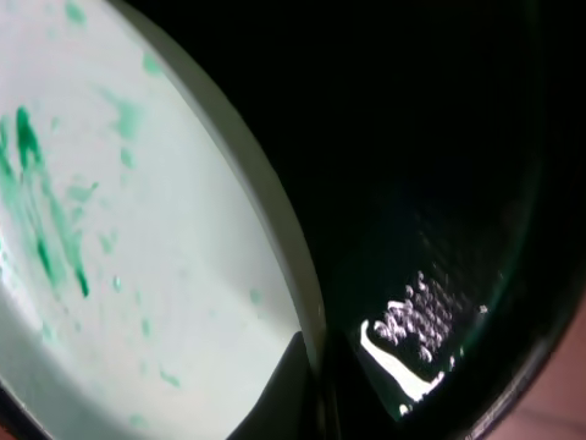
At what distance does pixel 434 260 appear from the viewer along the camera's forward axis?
139 mm

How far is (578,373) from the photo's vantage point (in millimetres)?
130

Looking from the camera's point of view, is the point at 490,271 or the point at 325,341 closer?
the point at 325,341

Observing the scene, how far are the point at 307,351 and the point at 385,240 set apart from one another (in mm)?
73

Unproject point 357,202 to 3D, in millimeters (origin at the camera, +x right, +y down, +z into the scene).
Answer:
(24, -6, 145)

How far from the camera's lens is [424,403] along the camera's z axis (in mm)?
150

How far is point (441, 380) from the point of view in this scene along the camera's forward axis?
146 mm

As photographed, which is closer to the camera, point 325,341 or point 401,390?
point 325,341

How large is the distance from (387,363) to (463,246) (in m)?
0.055

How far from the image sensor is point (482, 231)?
5.16 inches

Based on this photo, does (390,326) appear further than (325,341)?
Yes

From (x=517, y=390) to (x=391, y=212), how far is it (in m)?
0.077

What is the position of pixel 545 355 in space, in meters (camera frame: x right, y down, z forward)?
(0.087, 0.047, 0.131)

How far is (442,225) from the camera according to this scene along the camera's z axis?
0.135 metres

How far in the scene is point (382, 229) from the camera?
143 millimetres

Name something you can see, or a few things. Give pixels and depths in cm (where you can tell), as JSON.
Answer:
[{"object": "dark tray", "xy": [449, 159], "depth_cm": 13.0}, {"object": "smeared plate", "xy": [109, 245]}]

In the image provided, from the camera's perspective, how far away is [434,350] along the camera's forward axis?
0.476 feet

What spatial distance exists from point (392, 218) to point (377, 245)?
1.2cm
